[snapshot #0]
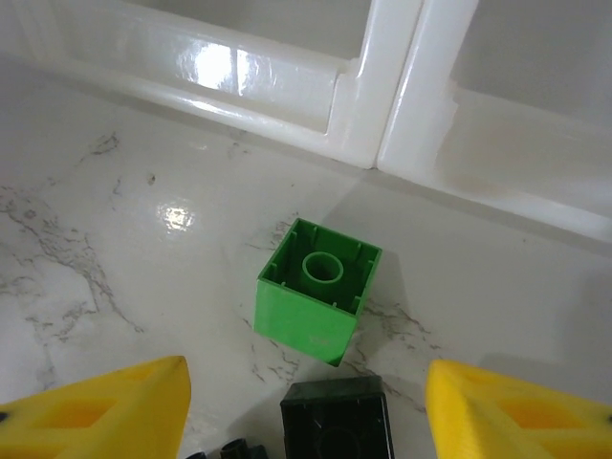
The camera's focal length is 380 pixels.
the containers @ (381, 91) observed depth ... 3.7 in
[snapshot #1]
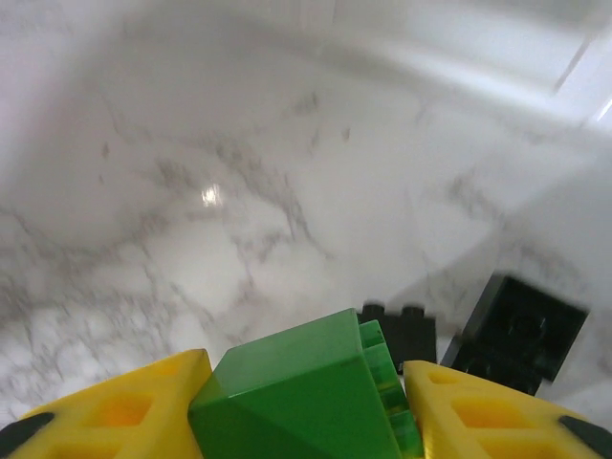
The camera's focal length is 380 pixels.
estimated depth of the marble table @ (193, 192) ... 7.8 in
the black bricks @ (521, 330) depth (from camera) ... 5.7 in
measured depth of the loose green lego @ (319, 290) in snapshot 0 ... 4.4 in
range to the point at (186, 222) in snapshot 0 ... 5.8 in
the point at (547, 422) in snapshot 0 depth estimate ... 2.7 in
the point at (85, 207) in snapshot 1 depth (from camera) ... 8.3 in
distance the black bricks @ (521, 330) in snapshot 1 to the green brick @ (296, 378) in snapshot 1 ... 4.5 in
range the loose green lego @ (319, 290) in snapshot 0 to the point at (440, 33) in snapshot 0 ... 2.9 in
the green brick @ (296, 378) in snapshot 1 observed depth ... 2.8 in
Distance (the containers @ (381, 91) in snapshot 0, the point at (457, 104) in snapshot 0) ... 0.7 in
